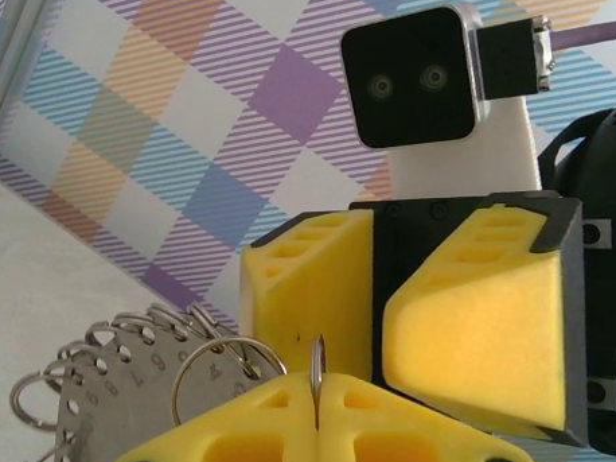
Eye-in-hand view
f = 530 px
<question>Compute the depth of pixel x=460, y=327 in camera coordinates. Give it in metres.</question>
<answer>0.094 metres</answer>
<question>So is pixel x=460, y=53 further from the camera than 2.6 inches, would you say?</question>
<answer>Yes</answer>
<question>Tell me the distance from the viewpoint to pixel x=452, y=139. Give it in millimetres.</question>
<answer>171 millimetres</answer>
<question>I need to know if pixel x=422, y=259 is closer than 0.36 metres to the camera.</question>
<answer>Yes</answer>
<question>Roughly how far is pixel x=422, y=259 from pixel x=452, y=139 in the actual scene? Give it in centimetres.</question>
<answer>4.0 centimetres</answer>
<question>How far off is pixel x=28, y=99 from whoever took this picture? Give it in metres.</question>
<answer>0.703 metres</answer>
